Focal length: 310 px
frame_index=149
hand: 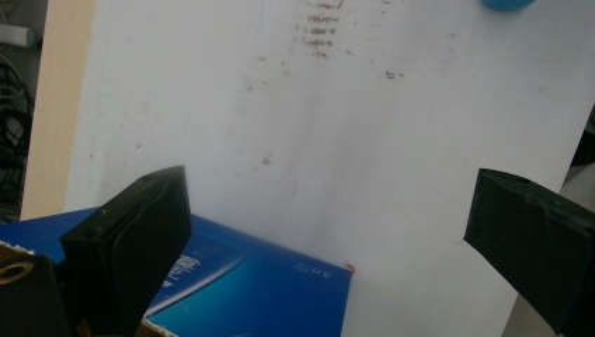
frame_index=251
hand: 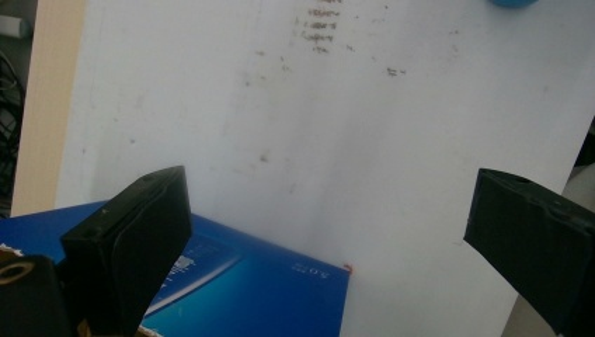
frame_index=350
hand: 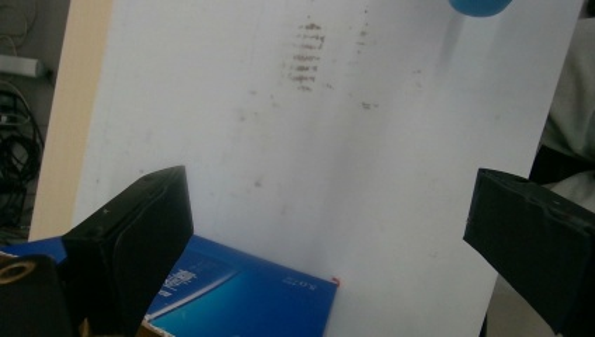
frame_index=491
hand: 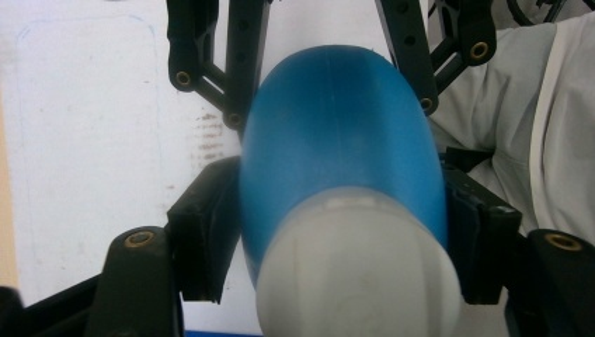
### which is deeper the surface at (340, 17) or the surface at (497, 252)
the surface at (340, 17)

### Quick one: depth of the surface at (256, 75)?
3.7 in

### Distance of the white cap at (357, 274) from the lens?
2.3 in

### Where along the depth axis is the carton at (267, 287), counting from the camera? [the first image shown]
9.1 in

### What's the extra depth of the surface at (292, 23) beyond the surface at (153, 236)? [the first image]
8.7 in

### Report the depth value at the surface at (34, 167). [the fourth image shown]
14.7 in

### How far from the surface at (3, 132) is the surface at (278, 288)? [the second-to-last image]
61.6 in

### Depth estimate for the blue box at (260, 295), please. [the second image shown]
8.4 in

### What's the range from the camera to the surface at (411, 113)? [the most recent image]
3.3 in

